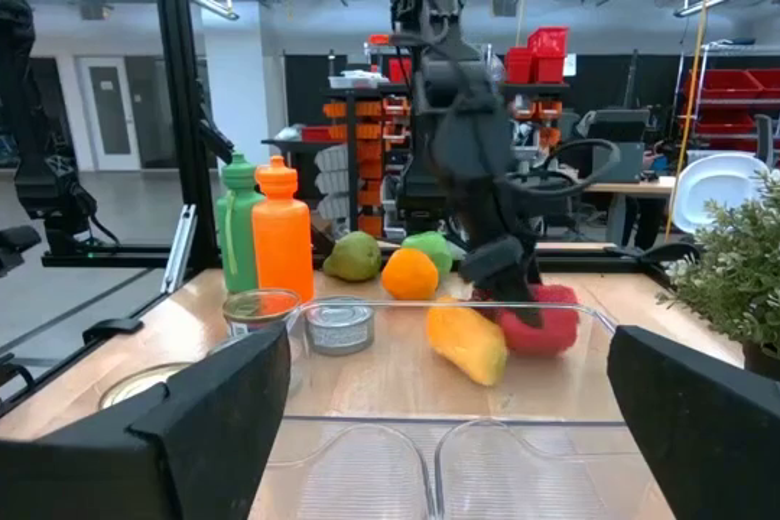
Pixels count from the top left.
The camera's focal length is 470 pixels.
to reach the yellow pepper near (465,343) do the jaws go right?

Yep

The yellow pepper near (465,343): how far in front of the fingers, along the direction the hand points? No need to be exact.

30 centimeters

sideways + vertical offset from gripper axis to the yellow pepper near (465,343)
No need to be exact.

Right by 5 centimeters, down by 17 centimeters

